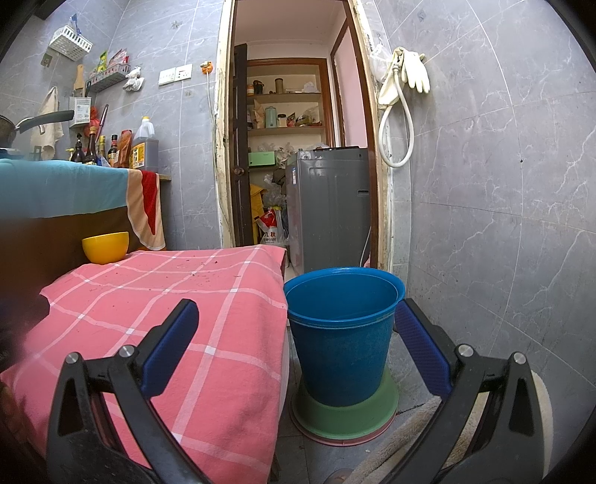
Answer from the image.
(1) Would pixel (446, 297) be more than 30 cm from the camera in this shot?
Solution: Yes
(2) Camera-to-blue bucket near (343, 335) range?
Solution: I'd estimate 34.0 cm.
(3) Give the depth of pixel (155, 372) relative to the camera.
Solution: It's about 6.0 cm away.
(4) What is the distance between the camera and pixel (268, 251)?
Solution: About 49.1 cm.
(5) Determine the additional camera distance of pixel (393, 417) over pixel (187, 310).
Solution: Approximately 30.9 cm.
